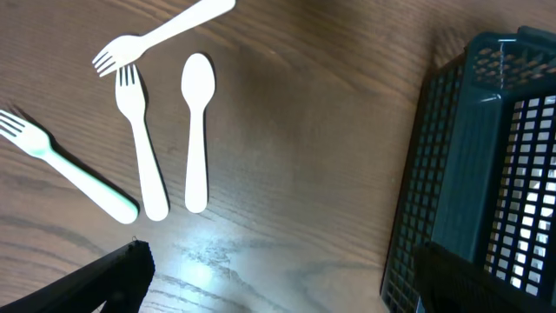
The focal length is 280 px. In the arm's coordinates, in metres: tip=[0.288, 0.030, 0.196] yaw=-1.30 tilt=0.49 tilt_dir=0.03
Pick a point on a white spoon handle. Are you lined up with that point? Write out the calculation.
White spoon handle: pixel (195, 175)
Going straight down, the gripper lands at: (254, 192)
Gap right in the image ≈ -0.062 m
Gap up in the image ≈ 0.017 m
Image right, in the arm's axes = (cos(yaw), sin(yaw)) = (cos(-1.30), sin(-1.30)) = (0.267, -0.964)
Image up, in the arm's axes = (-sin(yaw), cos(yaw)) = (0.964, 0.267)
Move = gap right * image right + gap up * image up = -0.062 * (0.267, -0.964) + 0.017 * (0.964, 0.267) = (0.000, 0.064) m
New position = tip + move = (0.288, 0.030) + (0.000, 0.064) = (0.288, 0.094) m
Distance to move = sqrt(0.000^2 + 0.064^2) = 0.064 m
Lined up (within 0.02 m)? 0.064 >= 0.02, so no
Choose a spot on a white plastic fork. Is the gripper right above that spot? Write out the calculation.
White plastic fork: pixel (130, 96)
Going straight down, the gripper lands at: (254, 192)
Gap right in the image ≈ -0.127 m
Gap up in the image ≈ 0.097 m
Image right, in the arm's axes = (cos(yaw), sin(yaw)) = (cos(-1.30), sin(-1.30)) = (0.267, -0.964)
Image up, in the arm's axes = (-sin(yaw), cos(yaw)) = (0.964, 0.267)
Move = gap right * image right + gap up * image up = -0.127 * (0.267, -0.964) + 0.097 * (0.964, 0.267) = (0.060, 0.148) m
New position = tip + move = (0.288, 0.030) + (0.060, 0.148) = (0.348, 0.178) m
Distance to move = sqrt(0.060^2 + 0.148^2) = 0.160 m
Lined up (within 0.02 m)? 0.160 >= 0.02, so no
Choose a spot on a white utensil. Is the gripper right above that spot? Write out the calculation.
White utensil: pixel (22, 133)
Going straight down, the gripper lands at: (254, 192)
Gap right in the image ≈ -0.230 m
Gap up in the image ≈ 0.059 m
Image right, in the arm's axes = (cos(yaw), sin(yaw)) = (cos(-1.30), sin(-1.30)) = (0.267, -0.964)
Image up, in the arm's axes = (-sin(yaw), cos(yaw)) = (0.964, 0.267)
Move = gap right * image right + gap up * image up = -0.230 * (0.267, -0.964) + 0.059 * (0.964, 0.267) = (-0.005, 0.237) m
New position = tip + move = (0.288, 0.030) + (-0.005, 0.237) = (0.283, 0.267) m
Distance to move = sqrt((-0.005)^2 + 0.237^2) = 0.237 m
Lined up (within 0.02 m)? 0.237 >= 0.02, so no
